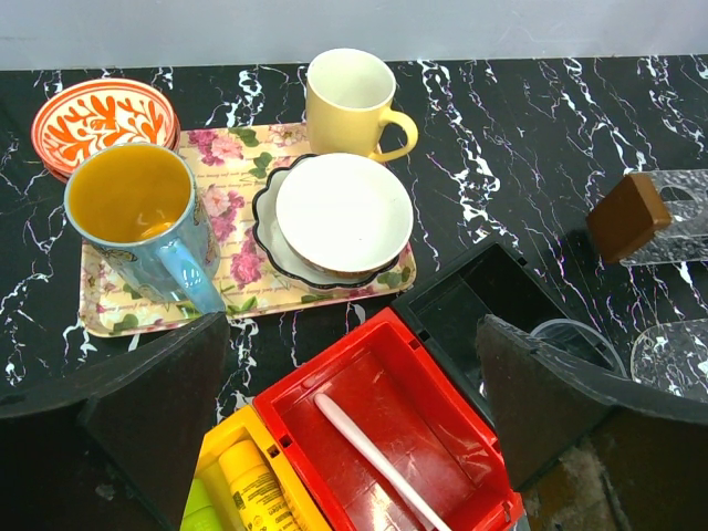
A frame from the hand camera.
How far forward, along the gripper's axis, is the orange patterned bowl at x=96, y=115 from the tips of the jaws? [inches]

11.4 inches.

Lateral shift needed to align the end effector with the floral tray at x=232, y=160? [inches]

Left by 5.1 inches.

Right or left: which way to slide the gripper toward the orange patterned bowl at x=96, y=115?

Left.

Where is the white toothbrush left-right relative to the gripper fingers, and how far? [inches]

Left by 0.8 inches.

my fingertips and the yellow mug at x=350, y=82, less than 21 inches apart? Answer yes or no.

Yes.

Robot, how far forward along the tool axis is the floral tray from your fingertips? [inches]

11.8 inches.

